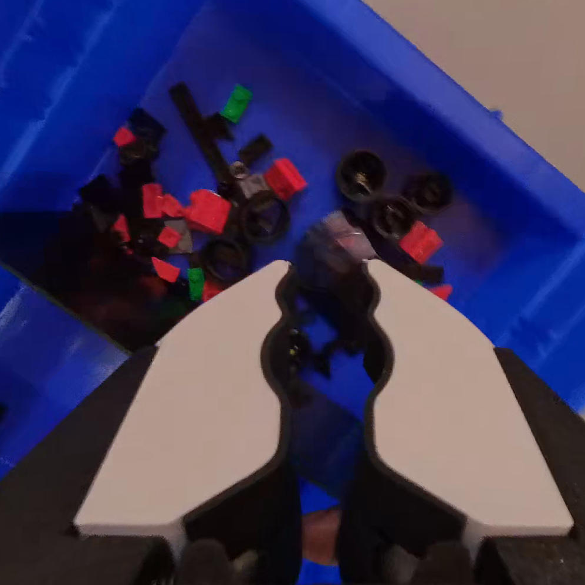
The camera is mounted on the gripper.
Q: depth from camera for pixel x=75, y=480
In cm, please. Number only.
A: 7.1
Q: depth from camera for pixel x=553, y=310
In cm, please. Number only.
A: 17.4
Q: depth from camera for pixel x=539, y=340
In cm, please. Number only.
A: 16.9
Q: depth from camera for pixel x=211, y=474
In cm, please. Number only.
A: 7.1
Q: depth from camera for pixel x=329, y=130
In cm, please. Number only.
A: 22.7
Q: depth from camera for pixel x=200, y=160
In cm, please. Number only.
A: 23.4
